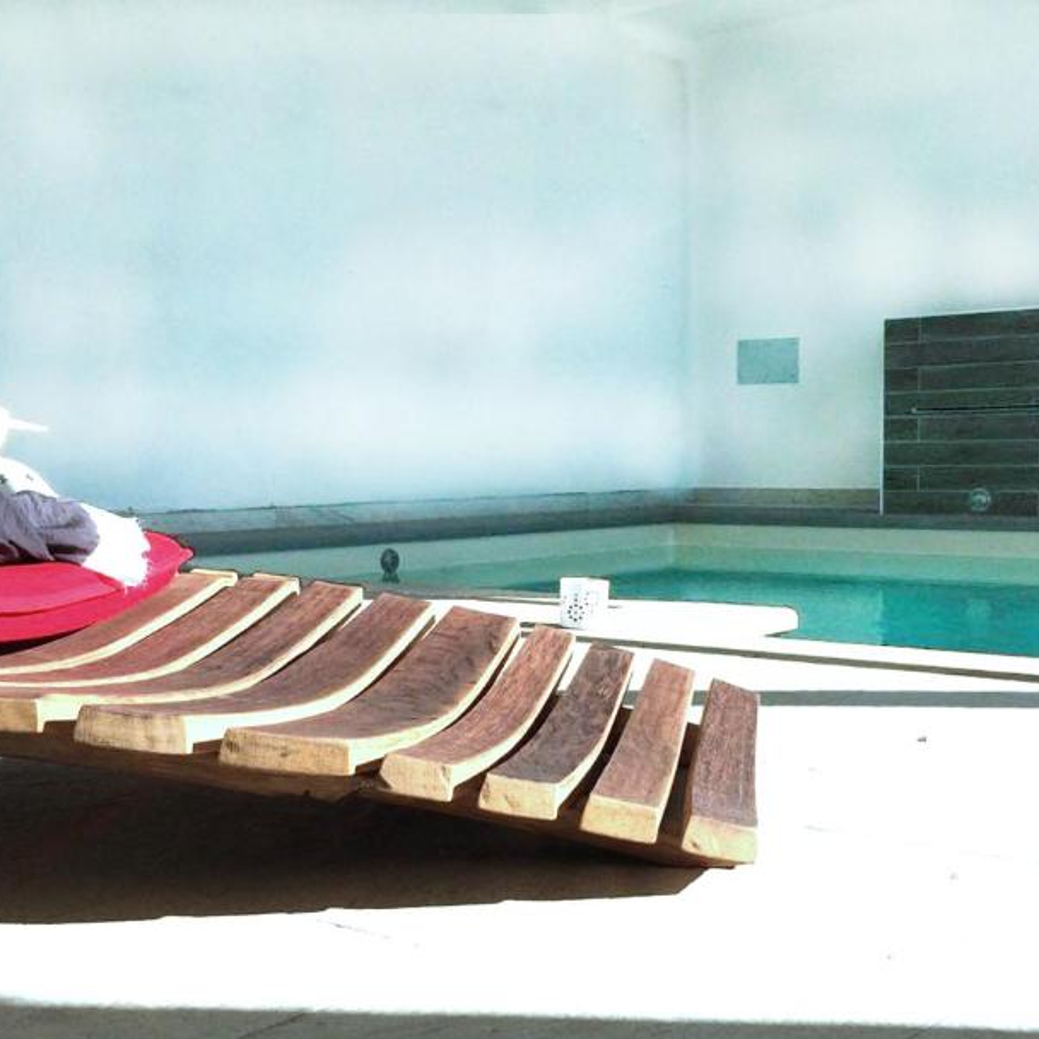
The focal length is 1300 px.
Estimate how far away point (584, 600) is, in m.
4.242
